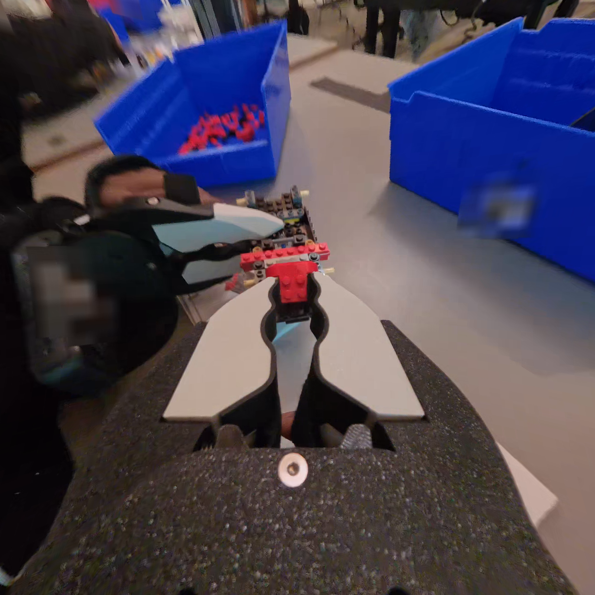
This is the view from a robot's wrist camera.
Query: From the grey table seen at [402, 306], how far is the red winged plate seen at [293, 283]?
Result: approx. 5.0 in
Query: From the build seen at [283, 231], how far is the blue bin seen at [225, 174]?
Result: approx. 7.6 in
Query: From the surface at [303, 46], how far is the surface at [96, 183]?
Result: approx. 30.3 in
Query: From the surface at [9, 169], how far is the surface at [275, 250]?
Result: approx. 28.3 in
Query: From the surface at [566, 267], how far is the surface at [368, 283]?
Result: approx. 6.6 in
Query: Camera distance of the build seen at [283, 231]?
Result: approx. 8.0 in
